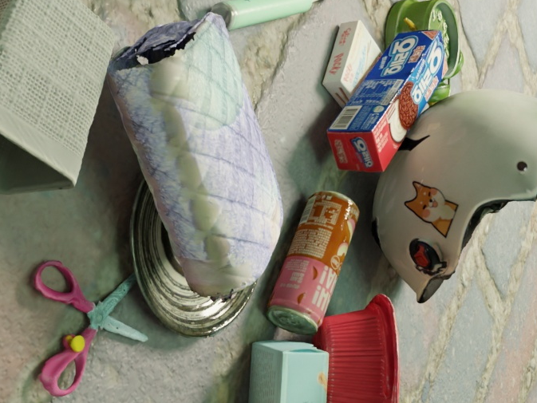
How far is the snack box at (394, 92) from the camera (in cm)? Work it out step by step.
Edge pixels: (435, 30), (342, 170)
Real span ≈ 19.0 cm
Apparent span = √((435 − 342)² + (170 − 30)²) = 168 px
Focal length ≈ 730 px
Depth = focal length × real span / apparent span = 730 × 19.0 / 168 = 82.6 cm
